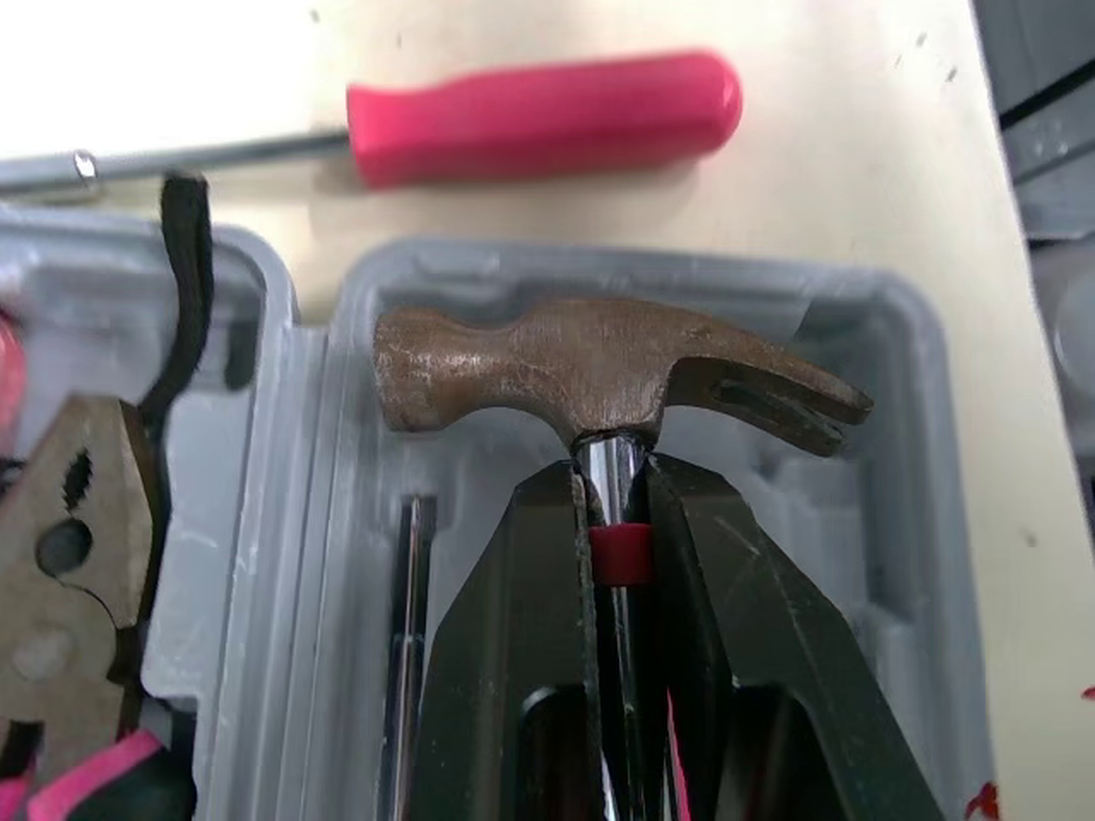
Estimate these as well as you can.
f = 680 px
Q1. Next: overall length of the red handle seen at 568,118.
A1. 87 millimetres

Q2. Exceeds 45 millimetres in width: the red handle seen at 568,118? Return a boolean.
A2. false

Q3. What's the spatial distance between the hammer seen at 594,366 and the red handle seen at 568,118?
A3. 76 millimetres

Q4. how far away is the red handle seen at 568,118 from the camera in this shot
A4. 150 millimetres

